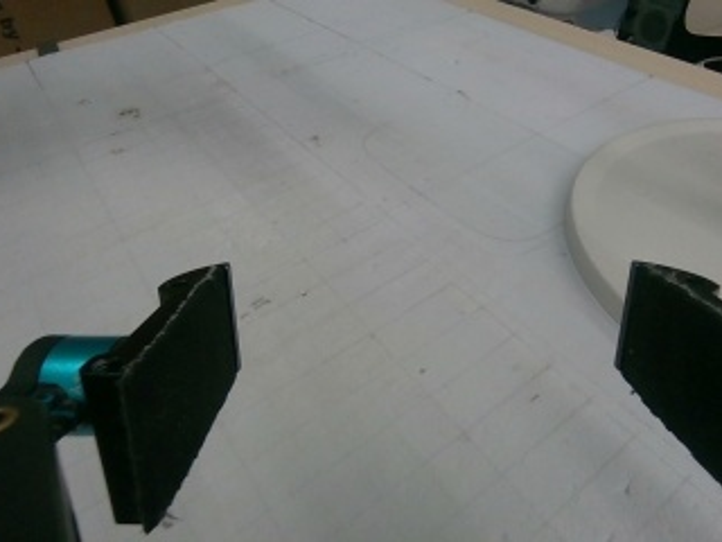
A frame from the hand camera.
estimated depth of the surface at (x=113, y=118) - 376 millimetres.
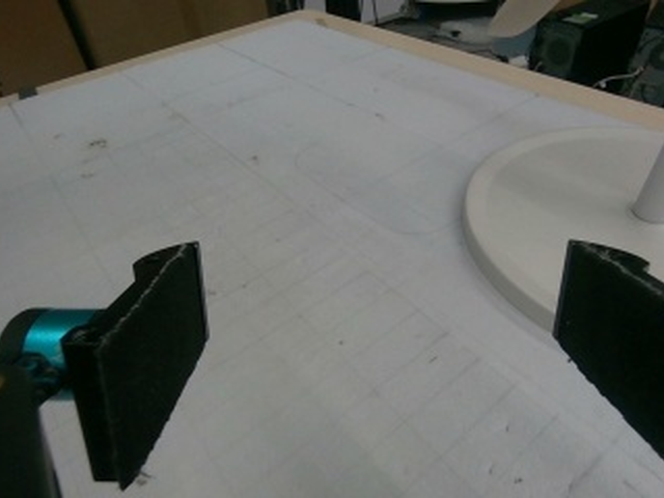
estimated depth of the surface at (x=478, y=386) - 199 millimetres.
